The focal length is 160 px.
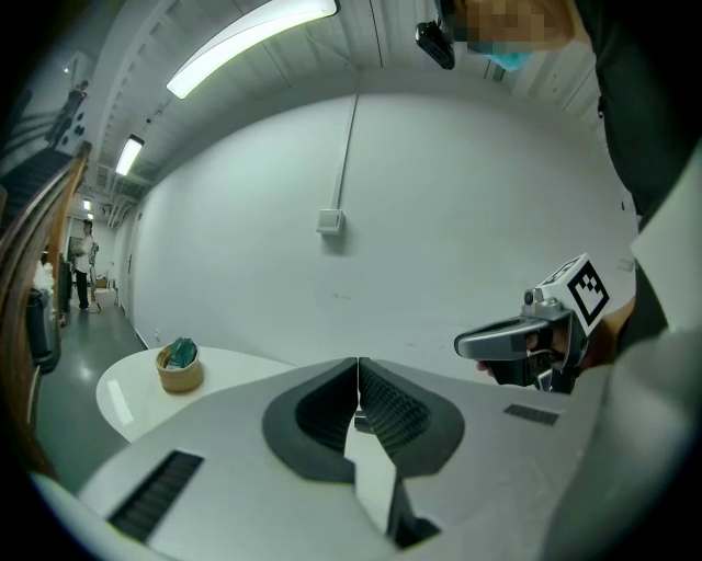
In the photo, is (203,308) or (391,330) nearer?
(391,330)

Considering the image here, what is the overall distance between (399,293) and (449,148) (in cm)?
66.9

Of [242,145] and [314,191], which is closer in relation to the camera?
[314,191]

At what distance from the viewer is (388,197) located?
1.919ft

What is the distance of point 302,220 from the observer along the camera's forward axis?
64.8 centimetres

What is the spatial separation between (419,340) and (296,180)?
0.838 m

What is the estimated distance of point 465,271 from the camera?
511 mm

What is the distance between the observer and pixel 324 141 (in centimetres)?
67.0

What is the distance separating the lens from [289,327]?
0.619m

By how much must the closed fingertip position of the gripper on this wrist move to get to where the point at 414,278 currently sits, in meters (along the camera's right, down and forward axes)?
(0.199, -0.053, 0.435)

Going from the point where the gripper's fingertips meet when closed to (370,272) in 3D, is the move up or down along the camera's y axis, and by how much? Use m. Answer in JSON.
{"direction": "up", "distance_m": 0.076}

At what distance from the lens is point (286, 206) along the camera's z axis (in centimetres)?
67.2

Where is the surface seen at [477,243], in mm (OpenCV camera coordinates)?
(447, -126, 508)

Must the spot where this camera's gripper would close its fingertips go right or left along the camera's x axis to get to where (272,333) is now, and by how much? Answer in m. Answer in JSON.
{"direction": "left", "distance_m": 0.344}

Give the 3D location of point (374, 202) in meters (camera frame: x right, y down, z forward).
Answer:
(0.081, -0.293, 0.594)

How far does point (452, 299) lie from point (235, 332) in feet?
3.071

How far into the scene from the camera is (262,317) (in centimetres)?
64.9

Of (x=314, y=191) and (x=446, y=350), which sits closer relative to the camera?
(x=446, y=350)

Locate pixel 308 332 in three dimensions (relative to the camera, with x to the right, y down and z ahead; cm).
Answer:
(-16.9, 20.5, 60.1)

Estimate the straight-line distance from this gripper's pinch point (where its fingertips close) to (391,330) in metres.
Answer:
0.468

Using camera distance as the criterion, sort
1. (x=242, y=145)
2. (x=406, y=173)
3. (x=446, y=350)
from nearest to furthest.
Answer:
(x=446, y=350) < (x=406, y=173) < (x=242, y=145)

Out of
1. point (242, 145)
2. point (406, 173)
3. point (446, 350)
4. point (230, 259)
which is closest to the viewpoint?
point (446, 350)

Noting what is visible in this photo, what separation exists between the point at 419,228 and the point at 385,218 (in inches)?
5.04

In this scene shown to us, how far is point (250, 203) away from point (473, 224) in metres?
1.005

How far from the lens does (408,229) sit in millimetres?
562

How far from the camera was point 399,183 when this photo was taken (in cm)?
58.1

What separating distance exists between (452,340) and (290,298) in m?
0.617
